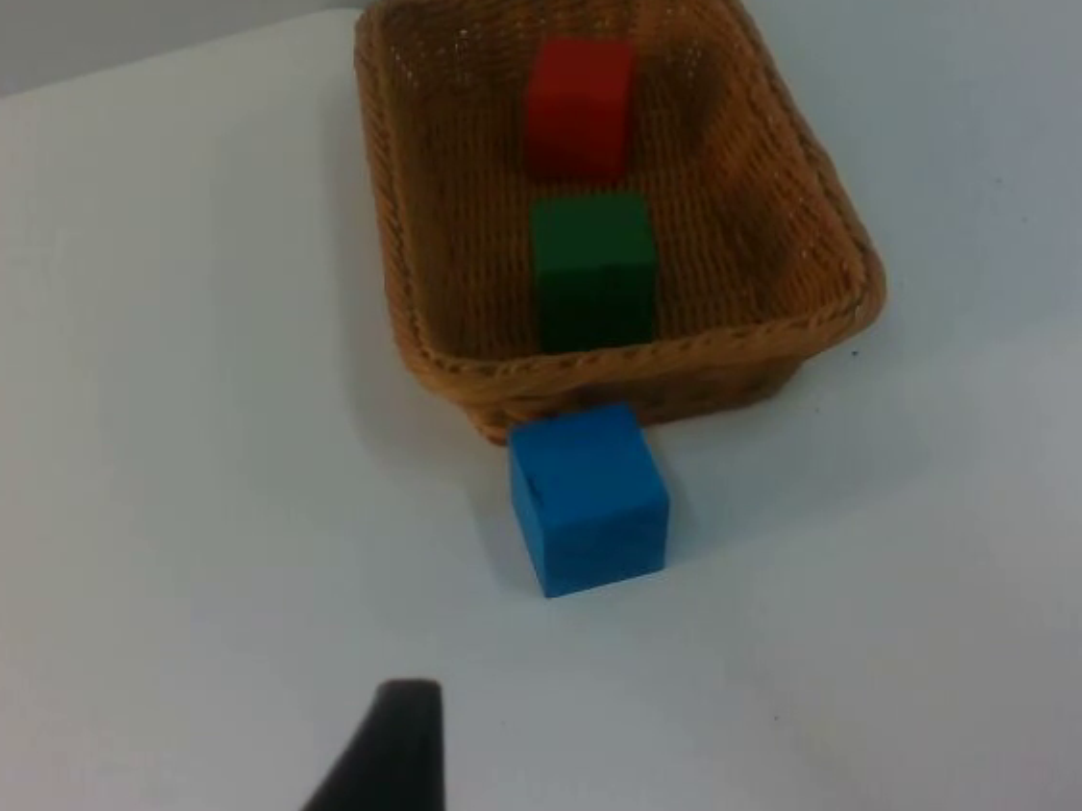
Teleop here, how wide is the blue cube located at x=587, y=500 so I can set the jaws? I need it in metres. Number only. 0.059
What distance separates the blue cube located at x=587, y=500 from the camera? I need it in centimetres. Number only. 42.7
